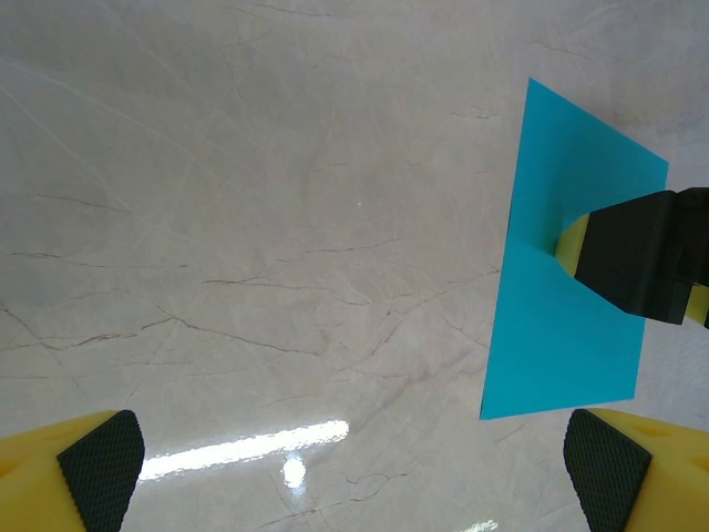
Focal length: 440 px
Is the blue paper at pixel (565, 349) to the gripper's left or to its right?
Right for the blue paper.

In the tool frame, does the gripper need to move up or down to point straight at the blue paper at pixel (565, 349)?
Move down.

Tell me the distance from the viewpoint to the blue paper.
I'd estimate 28 centimeters.

